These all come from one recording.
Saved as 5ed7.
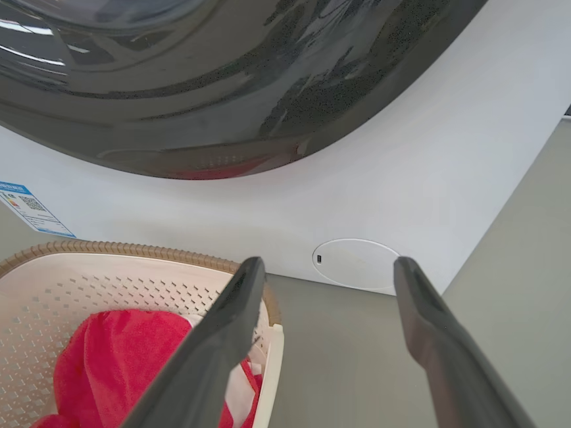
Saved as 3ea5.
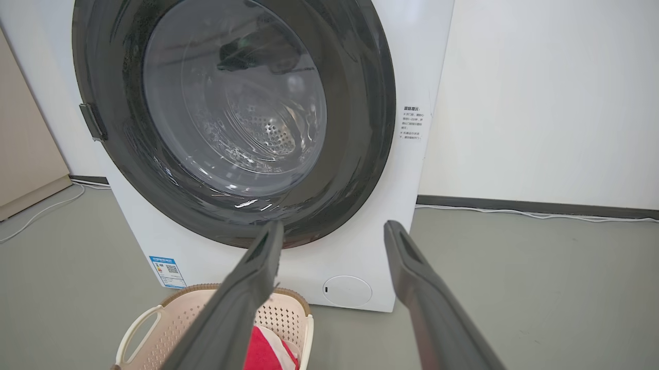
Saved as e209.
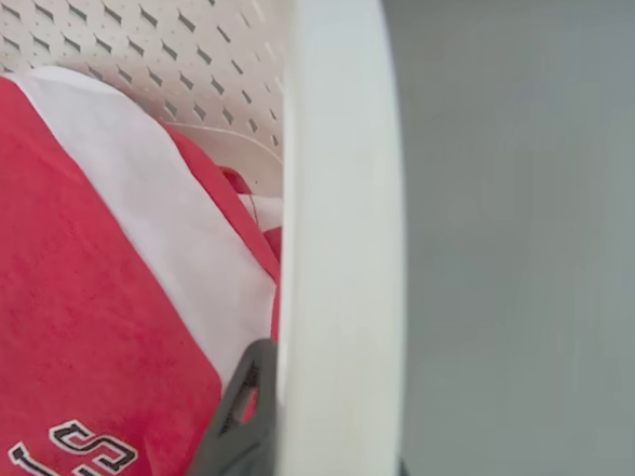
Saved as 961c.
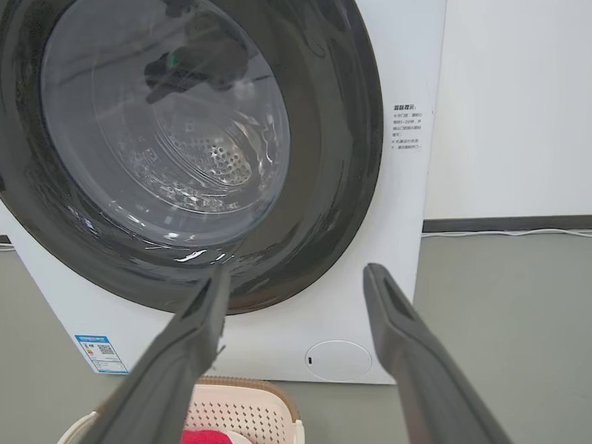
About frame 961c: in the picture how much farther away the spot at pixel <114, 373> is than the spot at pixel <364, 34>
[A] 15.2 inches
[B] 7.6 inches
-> A
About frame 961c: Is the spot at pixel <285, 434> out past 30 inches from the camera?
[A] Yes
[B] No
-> B
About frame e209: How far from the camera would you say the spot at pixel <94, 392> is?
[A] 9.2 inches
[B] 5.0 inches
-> B
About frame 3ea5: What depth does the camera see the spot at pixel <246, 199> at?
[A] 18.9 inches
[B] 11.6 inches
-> A
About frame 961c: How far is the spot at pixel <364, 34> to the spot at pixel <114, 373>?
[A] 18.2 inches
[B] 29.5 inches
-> B
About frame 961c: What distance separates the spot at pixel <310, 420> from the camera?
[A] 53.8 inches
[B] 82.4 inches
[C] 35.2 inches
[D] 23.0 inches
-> D
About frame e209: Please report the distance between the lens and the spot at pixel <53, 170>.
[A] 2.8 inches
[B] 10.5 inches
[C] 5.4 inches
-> C
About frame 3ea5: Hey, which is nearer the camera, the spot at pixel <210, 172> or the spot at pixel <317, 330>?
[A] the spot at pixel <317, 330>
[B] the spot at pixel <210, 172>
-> B
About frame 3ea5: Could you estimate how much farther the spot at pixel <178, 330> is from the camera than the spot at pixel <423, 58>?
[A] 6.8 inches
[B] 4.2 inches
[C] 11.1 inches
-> A
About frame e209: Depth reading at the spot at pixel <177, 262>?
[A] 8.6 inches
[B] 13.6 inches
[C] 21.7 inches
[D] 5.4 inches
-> D
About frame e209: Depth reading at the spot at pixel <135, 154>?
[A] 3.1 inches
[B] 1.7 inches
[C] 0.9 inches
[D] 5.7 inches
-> D
